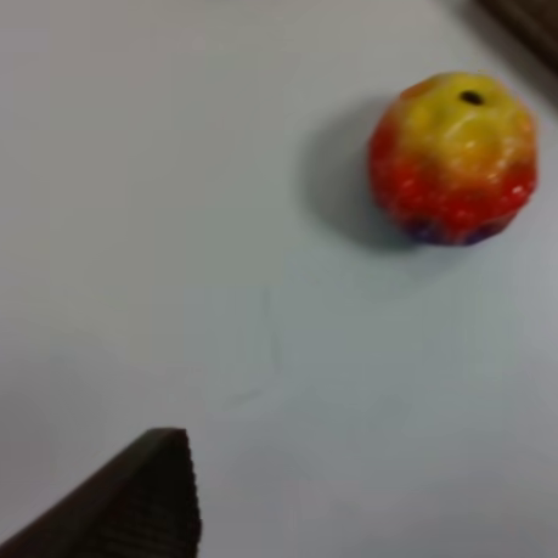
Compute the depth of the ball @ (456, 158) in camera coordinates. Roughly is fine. approx. 27 centimetres
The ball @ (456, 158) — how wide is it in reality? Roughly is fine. approx. 7 centimetres
